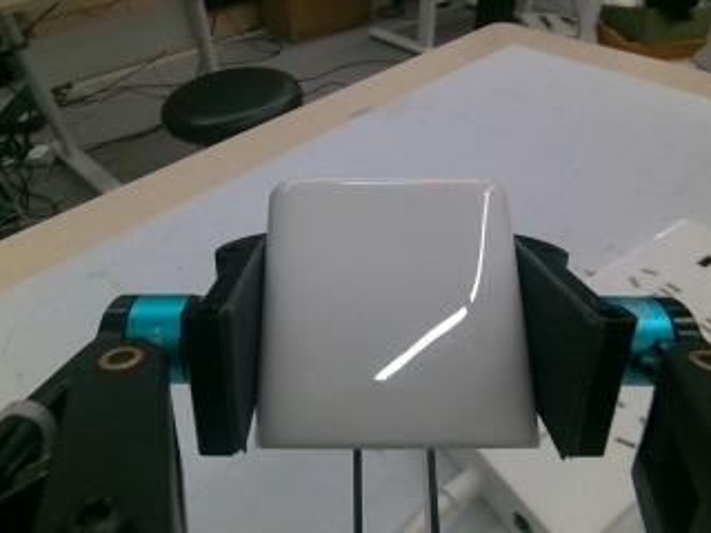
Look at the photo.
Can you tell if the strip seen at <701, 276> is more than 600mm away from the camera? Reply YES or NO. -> NO.
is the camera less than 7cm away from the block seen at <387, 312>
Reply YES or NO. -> NO.
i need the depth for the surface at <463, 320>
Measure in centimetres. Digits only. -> 9.1
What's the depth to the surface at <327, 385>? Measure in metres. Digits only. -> 0.087
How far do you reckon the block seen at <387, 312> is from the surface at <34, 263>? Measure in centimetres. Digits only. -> 35.7
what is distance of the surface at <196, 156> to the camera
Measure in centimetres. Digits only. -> 45.6
